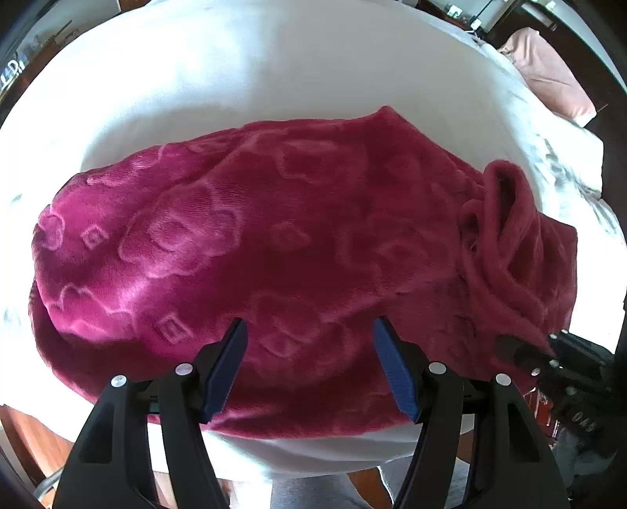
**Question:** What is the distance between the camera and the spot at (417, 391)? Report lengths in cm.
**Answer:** 6.5 cm

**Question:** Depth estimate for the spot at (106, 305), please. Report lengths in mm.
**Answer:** 136 mm

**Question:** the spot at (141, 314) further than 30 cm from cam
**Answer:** no

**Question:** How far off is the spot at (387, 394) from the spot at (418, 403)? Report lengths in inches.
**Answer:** 4.7 in

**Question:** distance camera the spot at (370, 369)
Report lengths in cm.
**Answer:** 16.4 cm

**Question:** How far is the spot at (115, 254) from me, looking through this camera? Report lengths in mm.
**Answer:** 136 mm

